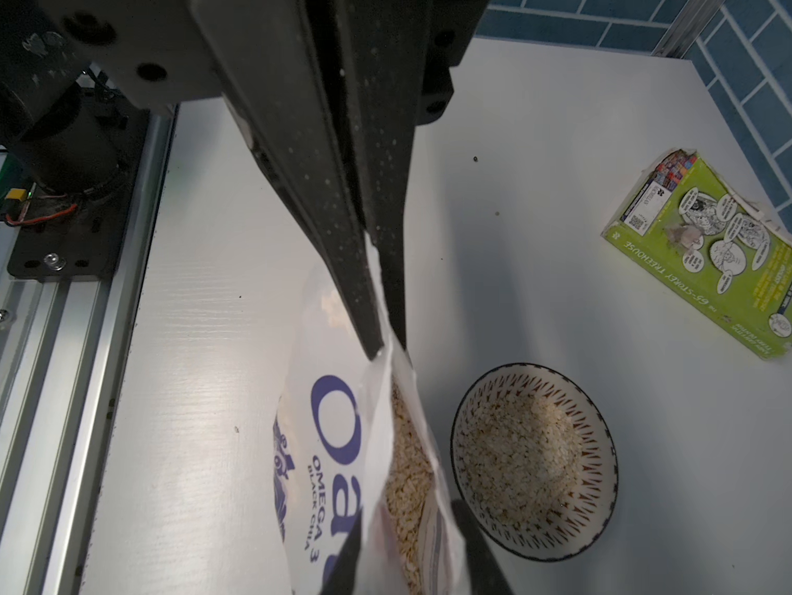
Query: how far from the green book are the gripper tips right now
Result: That's about 41.2 centimetres.
